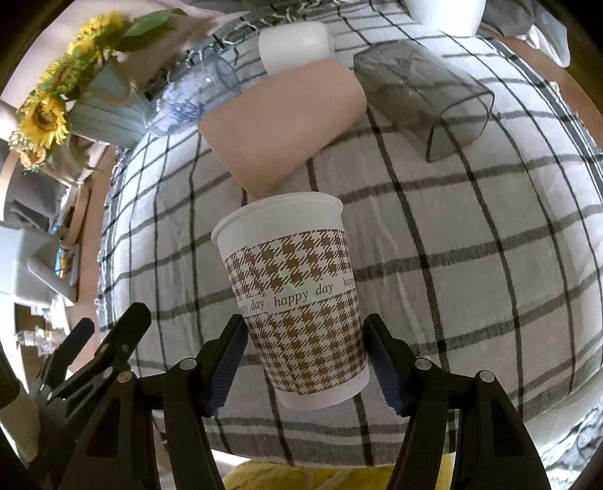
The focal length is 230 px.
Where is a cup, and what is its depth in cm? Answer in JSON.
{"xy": [283, 250], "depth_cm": 8.8}
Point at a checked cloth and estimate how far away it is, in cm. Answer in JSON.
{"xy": [476, 252], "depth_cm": 11.7}
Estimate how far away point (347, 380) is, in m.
0.091
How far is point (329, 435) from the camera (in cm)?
12.4
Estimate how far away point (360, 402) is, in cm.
12.3
